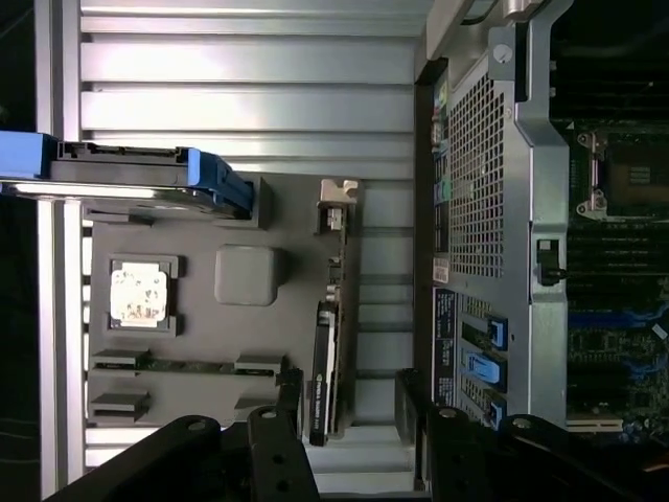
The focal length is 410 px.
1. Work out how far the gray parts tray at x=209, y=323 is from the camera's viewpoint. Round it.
34 cm.
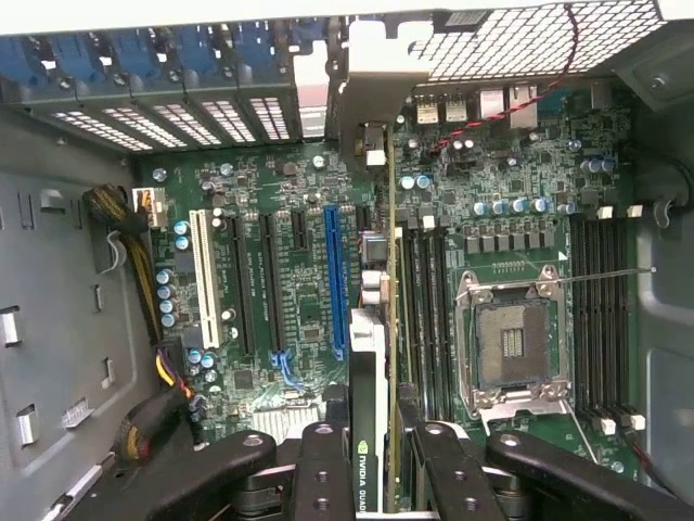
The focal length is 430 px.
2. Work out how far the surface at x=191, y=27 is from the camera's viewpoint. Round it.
14 cm.
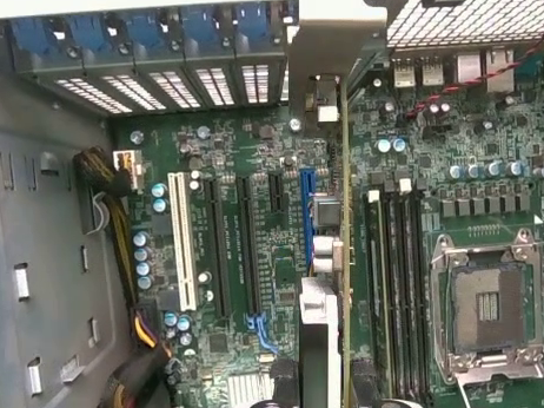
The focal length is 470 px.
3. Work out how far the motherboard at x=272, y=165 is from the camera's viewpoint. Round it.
30 cm.
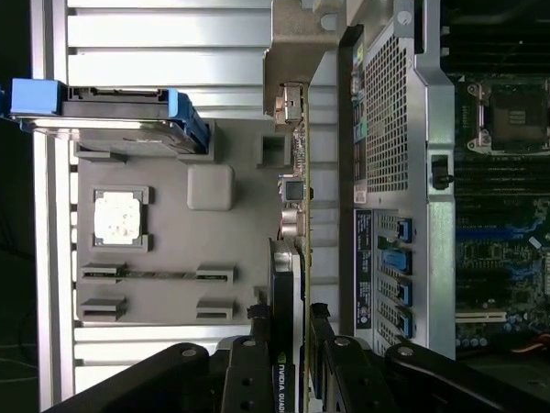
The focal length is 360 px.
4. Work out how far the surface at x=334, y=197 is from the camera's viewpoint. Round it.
37 cm.
